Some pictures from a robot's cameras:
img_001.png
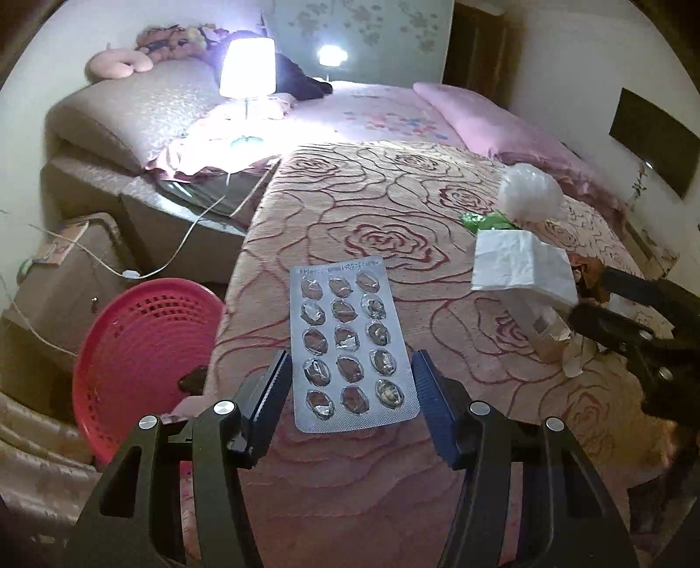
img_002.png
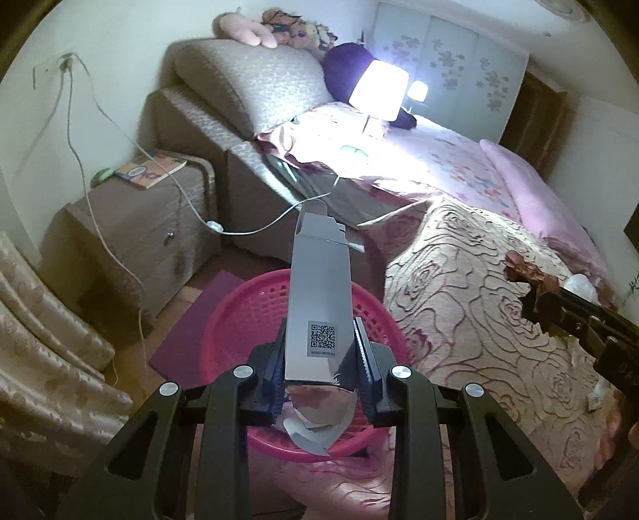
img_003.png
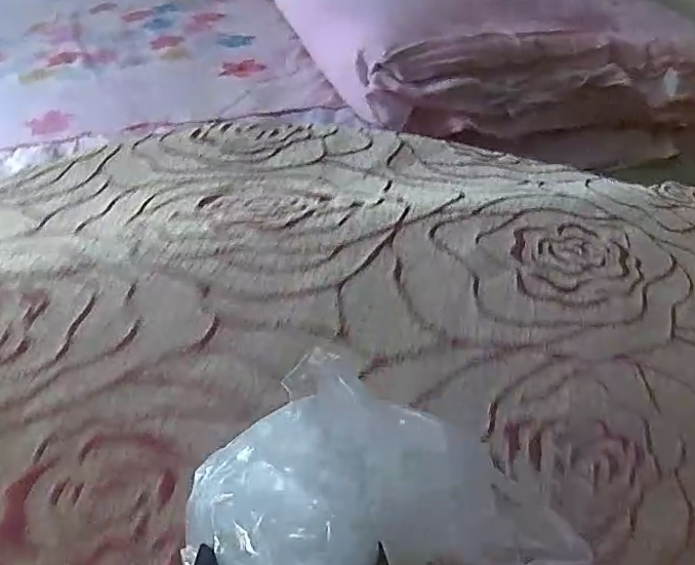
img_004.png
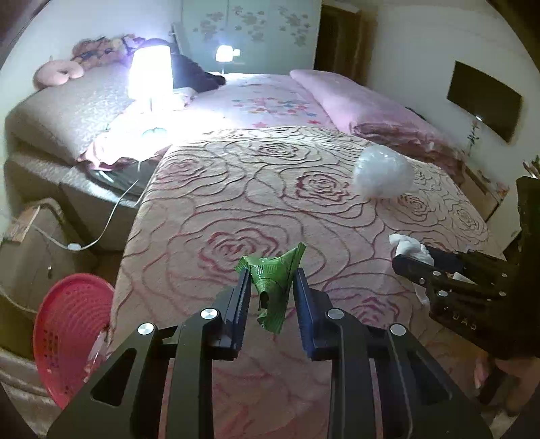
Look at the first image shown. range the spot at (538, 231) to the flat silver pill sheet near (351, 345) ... 28.0 centimetres
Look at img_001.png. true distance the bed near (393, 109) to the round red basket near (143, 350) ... 137.5 centimetres
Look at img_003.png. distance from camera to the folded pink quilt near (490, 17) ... 69.4 centimetres
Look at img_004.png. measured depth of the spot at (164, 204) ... 20.5 centimetres
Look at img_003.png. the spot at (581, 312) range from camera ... 26.0 centimetres
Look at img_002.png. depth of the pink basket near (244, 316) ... 27.4 centimetres
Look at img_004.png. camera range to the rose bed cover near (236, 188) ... 23.3 centimetres
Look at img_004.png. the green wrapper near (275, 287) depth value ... 10.4 centimetres
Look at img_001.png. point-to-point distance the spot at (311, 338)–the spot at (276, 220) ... 12.7 centimetres
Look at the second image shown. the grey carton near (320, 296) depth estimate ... 11.1 centimetres
